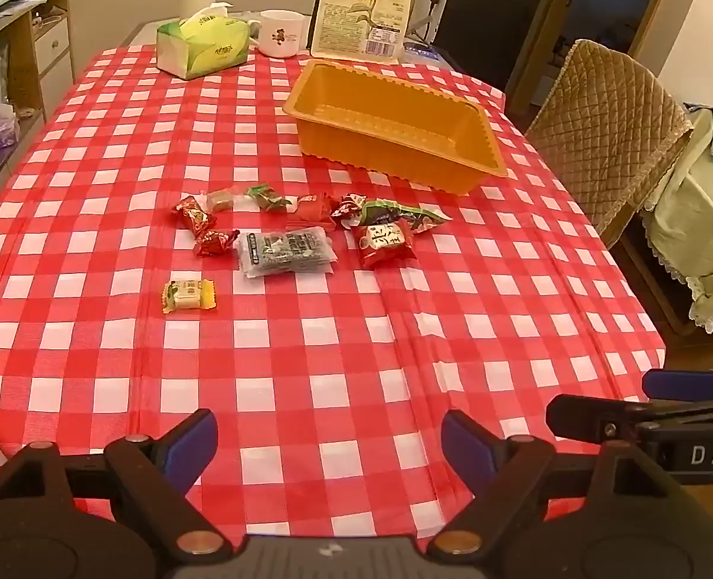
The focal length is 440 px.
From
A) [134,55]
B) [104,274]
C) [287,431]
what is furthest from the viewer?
[134,55]

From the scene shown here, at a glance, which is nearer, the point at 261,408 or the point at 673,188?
the point at 261,408

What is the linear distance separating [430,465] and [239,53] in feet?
2.29

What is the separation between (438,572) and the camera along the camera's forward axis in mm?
52

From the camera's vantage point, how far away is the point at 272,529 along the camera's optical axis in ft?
0.83

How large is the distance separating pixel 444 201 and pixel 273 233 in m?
0.23

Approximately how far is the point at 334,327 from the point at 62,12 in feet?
5.03

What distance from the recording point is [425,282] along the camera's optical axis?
0.43 meters

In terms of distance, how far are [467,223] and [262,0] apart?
125.3cm

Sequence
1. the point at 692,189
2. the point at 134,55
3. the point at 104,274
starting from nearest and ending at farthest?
1. the point at 104,274
2. the point at 134,55
3. the point at 692,189

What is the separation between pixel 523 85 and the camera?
2.76 meters

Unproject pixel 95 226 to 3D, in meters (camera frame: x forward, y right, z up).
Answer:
(0.382, -0.259, 0.066)

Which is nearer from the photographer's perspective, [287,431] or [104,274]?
[287,431]

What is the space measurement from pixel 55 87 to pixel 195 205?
1.27m

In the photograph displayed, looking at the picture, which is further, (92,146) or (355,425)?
(92,146)

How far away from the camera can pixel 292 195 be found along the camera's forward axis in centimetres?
47.5

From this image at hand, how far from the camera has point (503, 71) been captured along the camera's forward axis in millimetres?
1248

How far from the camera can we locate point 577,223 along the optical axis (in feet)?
1.93

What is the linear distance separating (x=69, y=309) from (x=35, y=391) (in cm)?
8.1

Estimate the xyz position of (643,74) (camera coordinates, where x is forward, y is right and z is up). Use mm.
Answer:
(824, 717, 538)

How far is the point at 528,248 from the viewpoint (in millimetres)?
511

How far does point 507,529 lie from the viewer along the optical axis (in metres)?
0.06

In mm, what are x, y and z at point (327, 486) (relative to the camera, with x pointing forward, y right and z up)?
(279, -19, -134)
